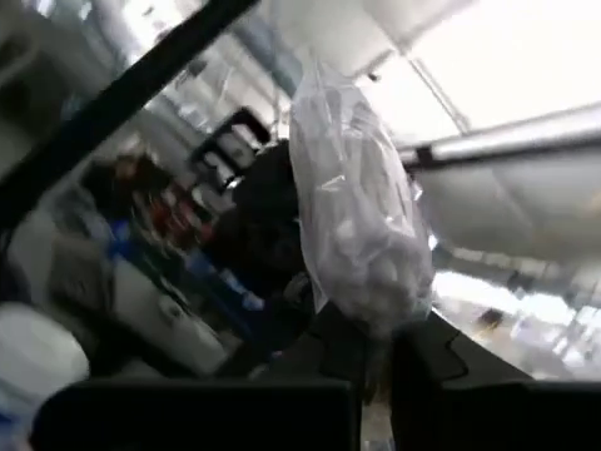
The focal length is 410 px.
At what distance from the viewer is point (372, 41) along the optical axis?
3.235m

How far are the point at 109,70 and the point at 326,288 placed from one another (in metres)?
6.068

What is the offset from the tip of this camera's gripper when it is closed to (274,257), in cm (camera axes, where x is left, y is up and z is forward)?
(3.8, -0.5, 20.6)

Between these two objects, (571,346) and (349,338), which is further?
(571,346)

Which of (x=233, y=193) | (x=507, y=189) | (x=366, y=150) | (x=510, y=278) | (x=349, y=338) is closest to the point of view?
(x=349, y=338)

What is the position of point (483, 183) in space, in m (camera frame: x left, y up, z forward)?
(-1.634, 0.374, 3.505)

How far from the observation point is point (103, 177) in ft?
13.961

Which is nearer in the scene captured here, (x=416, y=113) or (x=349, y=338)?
(x=349, y=338)

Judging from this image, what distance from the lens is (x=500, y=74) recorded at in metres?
2.678

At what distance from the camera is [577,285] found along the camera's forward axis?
3.561m

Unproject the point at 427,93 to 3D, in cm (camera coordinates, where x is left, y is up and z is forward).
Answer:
(-104.0, 108.0, 325.3)

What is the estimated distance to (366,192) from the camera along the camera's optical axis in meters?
0.091

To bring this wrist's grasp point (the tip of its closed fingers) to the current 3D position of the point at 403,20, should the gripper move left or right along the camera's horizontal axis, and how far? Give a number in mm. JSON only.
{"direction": "right", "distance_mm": 728}

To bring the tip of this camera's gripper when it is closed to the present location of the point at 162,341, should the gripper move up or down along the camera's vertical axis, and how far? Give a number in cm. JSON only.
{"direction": "down", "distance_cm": 26.2}

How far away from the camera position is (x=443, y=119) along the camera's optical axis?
3.349 metres

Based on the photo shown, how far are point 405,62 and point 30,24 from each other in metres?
4.391

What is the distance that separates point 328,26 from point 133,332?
3.224m

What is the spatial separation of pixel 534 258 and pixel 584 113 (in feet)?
9.318

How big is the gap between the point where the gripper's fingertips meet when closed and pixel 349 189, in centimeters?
3.2

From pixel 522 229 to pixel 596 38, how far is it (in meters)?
1.893

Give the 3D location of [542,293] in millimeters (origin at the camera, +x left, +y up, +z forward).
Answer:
(-2391, -674, 3825)

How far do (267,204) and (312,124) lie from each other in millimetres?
158

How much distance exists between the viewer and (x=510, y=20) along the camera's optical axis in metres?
2.361

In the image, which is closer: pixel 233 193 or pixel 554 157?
pixel 233 193

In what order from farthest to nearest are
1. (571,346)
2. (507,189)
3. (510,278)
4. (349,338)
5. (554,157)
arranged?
(510,278) → (571,346) → (507,189) → (554,157) → (349,338)

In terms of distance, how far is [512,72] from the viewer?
2.602m

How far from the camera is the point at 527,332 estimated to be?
4193 mm
